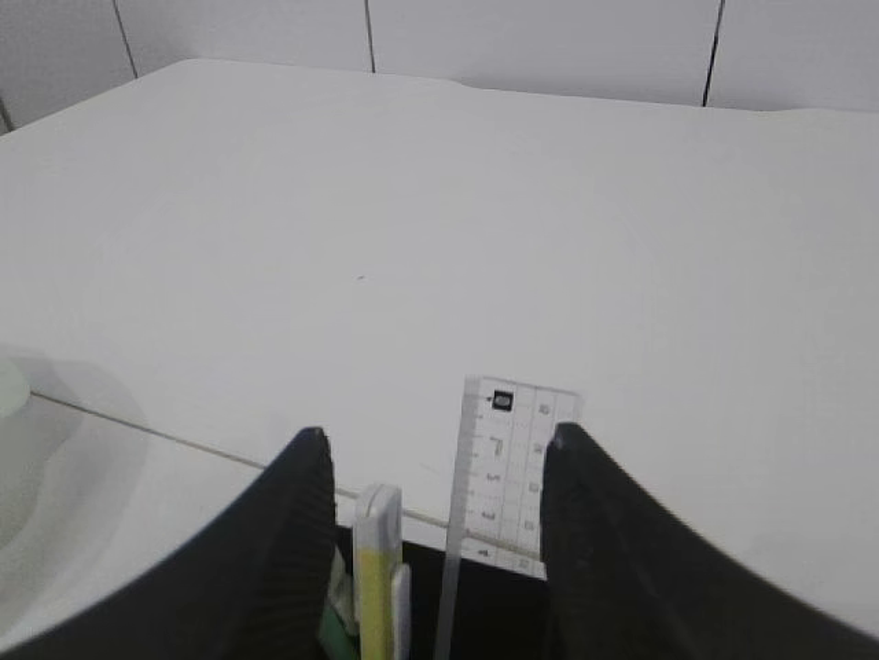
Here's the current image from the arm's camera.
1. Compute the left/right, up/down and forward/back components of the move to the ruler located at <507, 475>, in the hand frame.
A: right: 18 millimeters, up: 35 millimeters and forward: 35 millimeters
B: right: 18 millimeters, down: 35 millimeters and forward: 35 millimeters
B
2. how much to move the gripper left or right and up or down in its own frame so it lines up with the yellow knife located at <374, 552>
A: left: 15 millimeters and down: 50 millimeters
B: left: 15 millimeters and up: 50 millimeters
A
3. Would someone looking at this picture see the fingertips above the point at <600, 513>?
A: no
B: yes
B
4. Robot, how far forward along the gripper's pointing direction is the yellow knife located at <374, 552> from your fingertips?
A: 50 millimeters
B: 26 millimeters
B
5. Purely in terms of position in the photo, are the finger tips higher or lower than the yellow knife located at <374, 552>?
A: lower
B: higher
B
